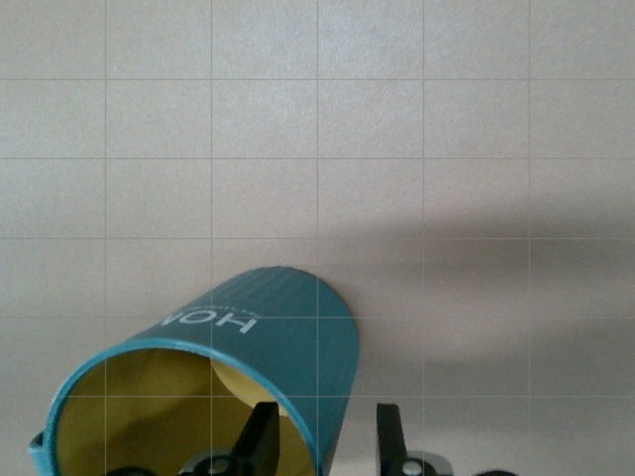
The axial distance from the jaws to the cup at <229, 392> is 6.3 cm.
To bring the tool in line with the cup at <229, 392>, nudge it left.
